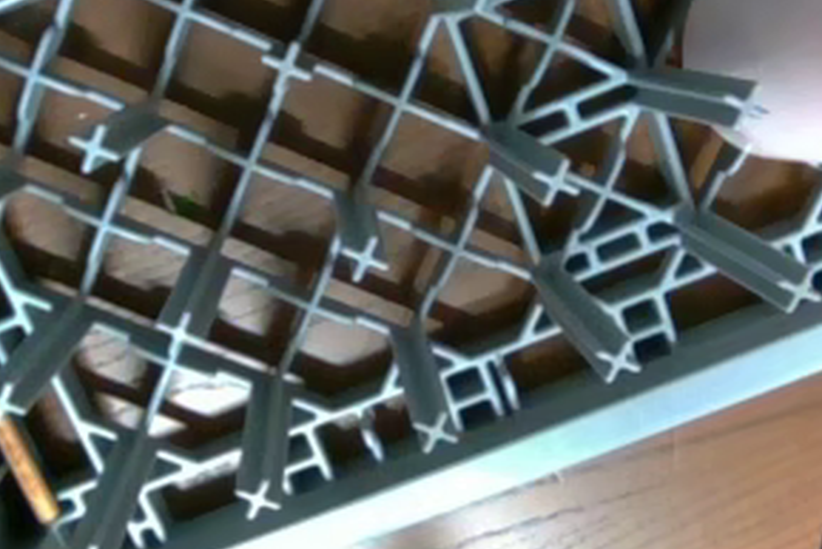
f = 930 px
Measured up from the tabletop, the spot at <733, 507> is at 0.0 centimeters.
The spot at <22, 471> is 1.8 centimeters above the tabletop.
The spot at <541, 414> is 1.9 centimeters above the tabletop.
